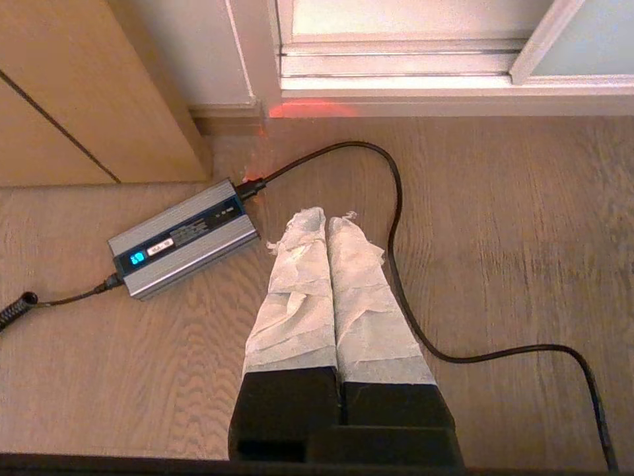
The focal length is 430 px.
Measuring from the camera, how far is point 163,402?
2.141ft

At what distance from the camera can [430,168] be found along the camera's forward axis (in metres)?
0.761

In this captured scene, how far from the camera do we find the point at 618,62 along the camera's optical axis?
2.323 feet

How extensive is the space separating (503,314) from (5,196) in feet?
2.913

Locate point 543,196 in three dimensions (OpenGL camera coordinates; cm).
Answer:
(37.5, 7.0, -74.9)

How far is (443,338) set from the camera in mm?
682

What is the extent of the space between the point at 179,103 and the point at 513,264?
566mm

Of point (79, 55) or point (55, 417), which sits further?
point (55, 417)

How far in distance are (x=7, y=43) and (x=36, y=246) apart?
0.421 metres

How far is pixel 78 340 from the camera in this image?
677mm

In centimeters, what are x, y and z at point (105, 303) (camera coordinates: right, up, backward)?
(-35.6, -11.1, -69.4)

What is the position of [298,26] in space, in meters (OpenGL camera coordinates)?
(-0.033, 0.366, -0.748)

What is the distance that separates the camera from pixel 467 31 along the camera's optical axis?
29.46 inches

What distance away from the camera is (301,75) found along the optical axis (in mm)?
732

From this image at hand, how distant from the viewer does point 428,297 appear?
0.699 metres

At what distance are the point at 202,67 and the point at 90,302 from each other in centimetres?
42.5

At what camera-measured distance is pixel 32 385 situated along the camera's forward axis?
0.658 metres

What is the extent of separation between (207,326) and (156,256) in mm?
139

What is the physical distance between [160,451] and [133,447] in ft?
0.145

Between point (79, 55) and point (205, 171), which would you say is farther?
point (205, 171)
